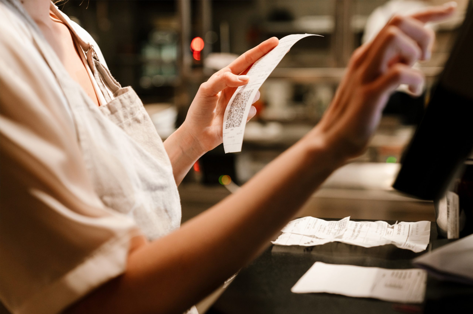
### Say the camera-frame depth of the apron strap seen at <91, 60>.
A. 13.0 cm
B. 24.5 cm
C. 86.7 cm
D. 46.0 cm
C

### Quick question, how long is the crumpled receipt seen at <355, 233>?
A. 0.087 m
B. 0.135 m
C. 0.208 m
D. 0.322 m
C

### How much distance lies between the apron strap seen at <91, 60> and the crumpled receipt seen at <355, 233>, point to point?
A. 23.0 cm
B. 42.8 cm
B

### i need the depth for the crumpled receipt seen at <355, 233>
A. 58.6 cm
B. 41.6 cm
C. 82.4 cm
C

